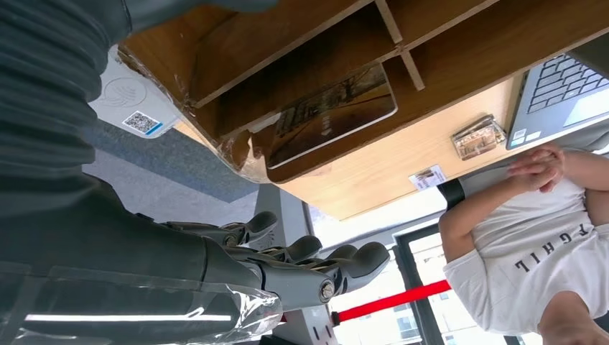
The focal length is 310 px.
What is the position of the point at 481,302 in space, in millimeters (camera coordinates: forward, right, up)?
(860, 499, -352)

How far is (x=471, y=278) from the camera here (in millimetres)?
880

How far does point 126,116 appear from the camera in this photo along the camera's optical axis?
0.265 meters

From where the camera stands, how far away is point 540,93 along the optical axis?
38.7 centimetres

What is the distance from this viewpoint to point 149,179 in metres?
1.717

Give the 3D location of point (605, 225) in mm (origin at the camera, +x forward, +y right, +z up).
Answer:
(780, 768, -123)

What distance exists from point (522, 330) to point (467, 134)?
2.289 ft

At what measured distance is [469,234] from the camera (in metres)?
0.911

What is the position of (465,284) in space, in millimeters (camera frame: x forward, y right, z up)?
(887, 466, -310)

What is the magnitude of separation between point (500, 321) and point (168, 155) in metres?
1.515

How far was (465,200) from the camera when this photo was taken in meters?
0.899

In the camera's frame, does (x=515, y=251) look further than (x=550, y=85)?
Yes

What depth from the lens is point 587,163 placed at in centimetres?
73.5

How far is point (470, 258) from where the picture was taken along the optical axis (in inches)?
34.93

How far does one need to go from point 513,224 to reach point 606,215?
0.651ft

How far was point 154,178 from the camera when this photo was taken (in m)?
1.720

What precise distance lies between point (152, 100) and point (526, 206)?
3.171 ft

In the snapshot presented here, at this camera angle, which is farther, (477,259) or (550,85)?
(477,259)

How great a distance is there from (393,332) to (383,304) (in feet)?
7.611

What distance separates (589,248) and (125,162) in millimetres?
1826
